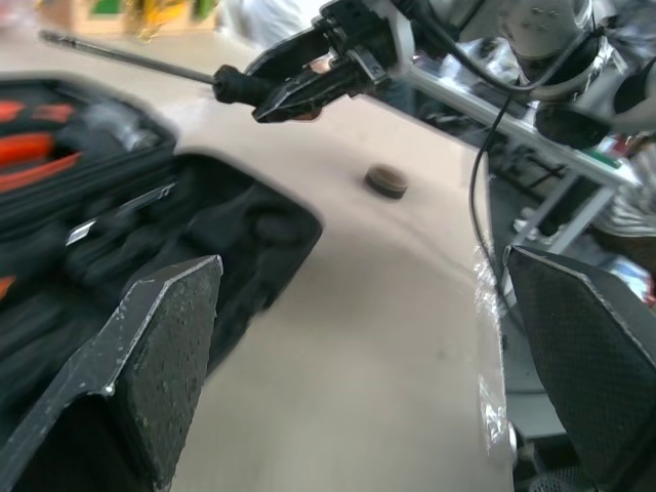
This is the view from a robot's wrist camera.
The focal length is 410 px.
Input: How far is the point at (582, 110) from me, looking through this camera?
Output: Depth: 33.4 cm.
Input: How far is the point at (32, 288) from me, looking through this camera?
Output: Depth: 20.1 cm.
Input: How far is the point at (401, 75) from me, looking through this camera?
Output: Depth: 28.9 cm.
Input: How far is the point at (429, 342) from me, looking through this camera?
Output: Depth: 29.9 cm.
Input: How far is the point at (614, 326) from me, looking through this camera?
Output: Depth: 6.4 cm.
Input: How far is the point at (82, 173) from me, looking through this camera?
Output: Depth: 26.8 cm.
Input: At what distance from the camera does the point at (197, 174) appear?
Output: I'd say 32.8 cm.
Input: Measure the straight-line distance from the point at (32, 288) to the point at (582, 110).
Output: It comes to 40.6 cm.
